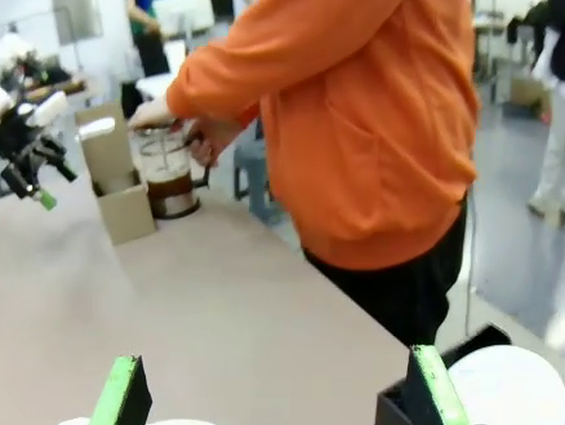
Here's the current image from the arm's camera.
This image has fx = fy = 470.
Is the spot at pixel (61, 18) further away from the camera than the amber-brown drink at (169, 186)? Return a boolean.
True
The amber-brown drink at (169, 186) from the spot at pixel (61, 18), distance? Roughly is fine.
roughly 578 centimeters
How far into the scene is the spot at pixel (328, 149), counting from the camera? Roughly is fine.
It's 62 centimeters away.
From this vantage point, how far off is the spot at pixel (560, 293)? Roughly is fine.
It's roughly 189 centimeters from the lens.
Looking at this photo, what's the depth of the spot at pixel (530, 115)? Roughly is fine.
I'd say 427 centimeters.
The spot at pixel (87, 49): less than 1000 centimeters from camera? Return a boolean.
True
